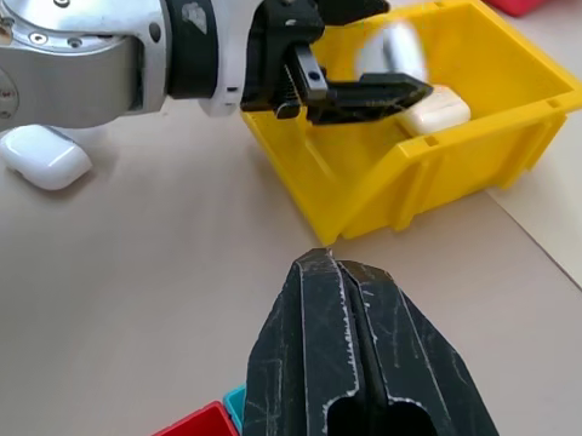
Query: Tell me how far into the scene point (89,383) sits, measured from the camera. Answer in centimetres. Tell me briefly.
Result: In camera coordinates, point (89,383) has a depth of 22.4cm.
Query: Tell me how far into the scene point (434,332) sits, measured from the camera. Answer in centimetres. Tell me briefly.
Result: In camera coordinates, point (434,332) has a depth of 6.9cm.
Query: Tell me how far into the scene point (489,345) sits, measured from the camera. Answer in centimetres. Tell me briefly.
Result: In camera coordinates, point (489,345) has a depth of 25.4cm.
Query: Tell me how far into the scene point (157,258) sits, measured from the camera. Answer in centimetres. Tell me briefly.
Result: In camera coordinates, point (157,258) has a depth of 27.0cm.
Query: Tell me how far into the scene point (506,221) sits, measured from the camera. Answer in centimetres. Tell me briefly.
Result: In camera coordinates, point (506,221) has a depth of 31.0cm.
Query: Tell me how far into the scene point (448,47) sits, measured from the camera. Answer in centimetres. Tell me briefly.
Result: In camera coordinates, point (448,47) has a depth of 34.5cm.
